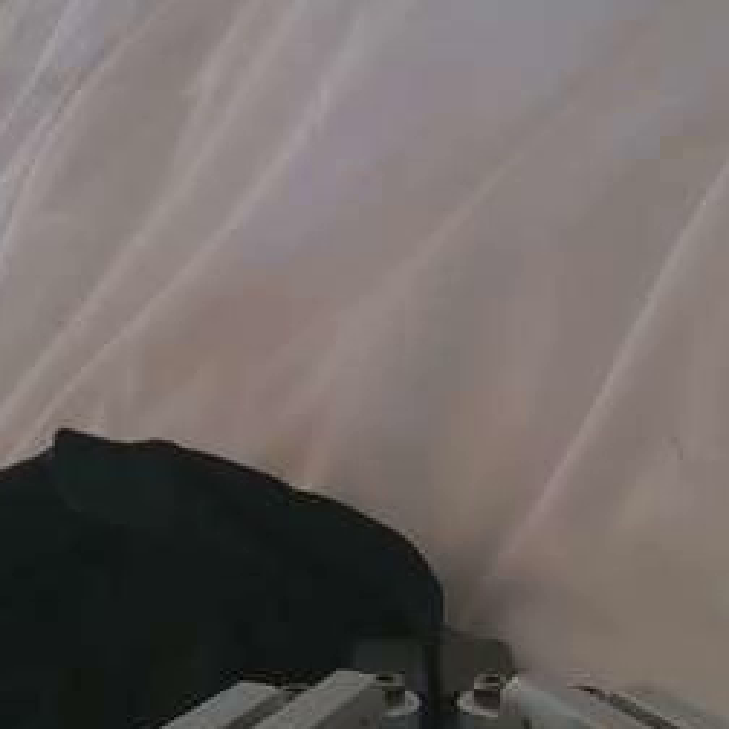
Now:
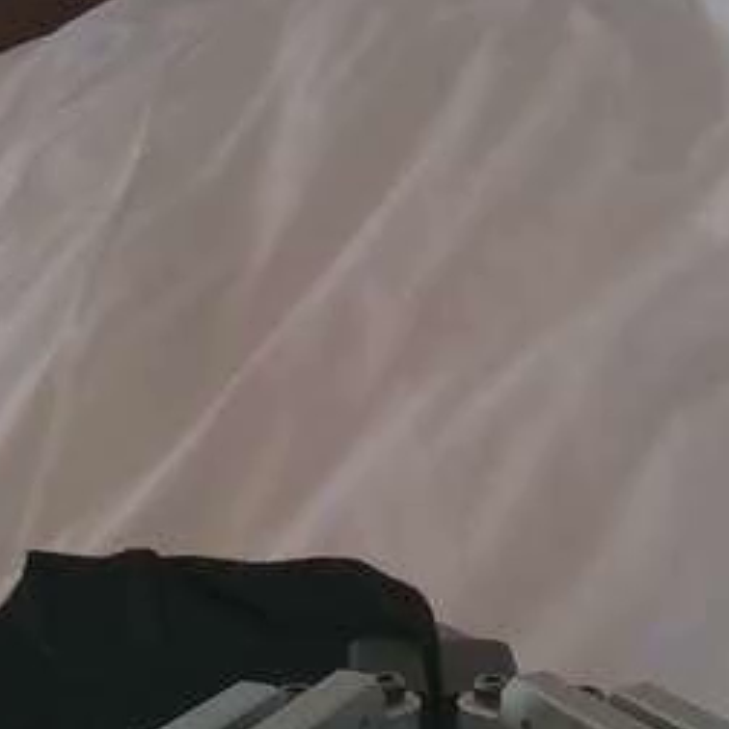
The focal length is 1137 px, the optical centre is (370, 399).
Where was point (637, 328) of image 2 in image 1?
out of view
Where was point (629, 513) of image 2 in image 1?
out of view
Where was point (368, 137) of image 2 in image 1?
out of view
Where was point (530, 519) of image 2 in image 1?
out of view
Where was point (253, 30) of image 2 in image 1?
out of view
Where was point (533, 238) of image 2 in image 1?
out of view
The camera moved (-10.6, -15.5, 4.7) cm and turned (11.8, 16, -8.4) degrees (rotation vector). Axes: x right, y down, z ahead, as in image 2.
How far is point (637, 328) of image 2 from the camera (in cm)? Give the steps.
Same point in image 1: out of view, so can't triangulate
Estimated depth ≈ 42.4 cm
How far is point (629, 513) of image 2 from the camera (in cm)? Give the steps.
Same point in image 1: out of view, so can't triangulate
Estimated depth ≈ 35.4 cm
